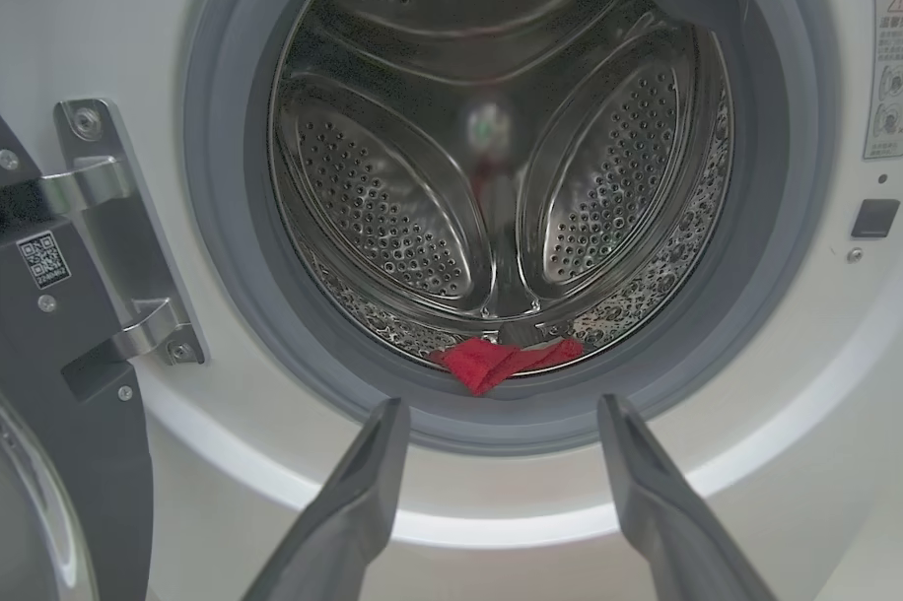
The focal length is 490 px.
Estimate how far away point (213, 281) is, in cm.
24.9
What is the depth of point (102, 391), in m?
0.21
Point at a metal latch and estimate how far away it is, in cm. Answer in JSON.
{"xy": [99, 195], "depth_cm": 20.4}
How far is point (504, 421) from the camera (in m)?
0.32
